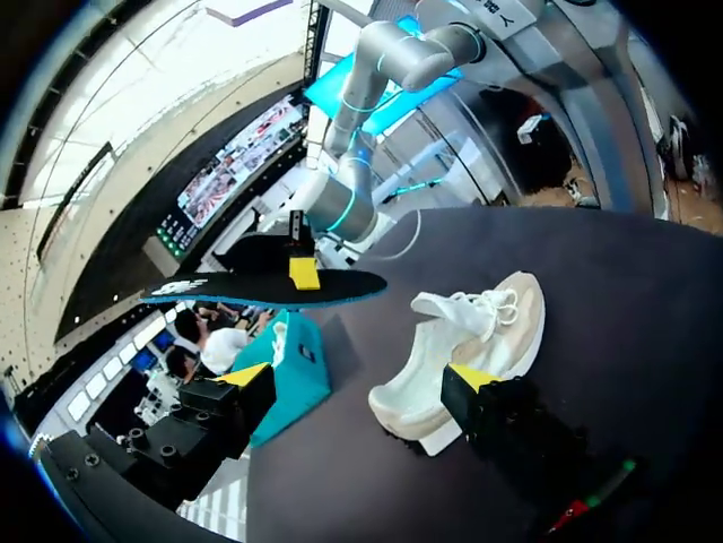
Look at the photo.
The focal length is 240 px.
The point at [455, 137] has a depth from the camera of 2.2 metres.
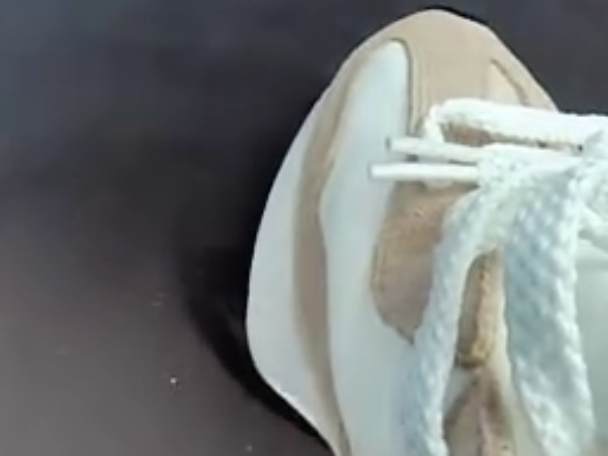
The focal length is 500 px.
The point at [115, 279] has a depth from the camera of 0.2 metres.
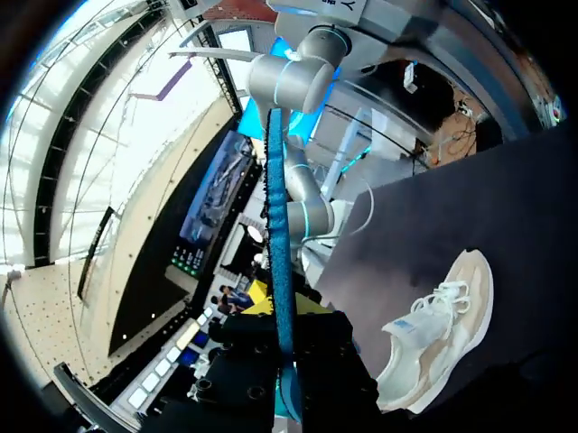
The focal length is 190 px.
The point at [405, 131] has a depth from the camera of 1.6 metres.
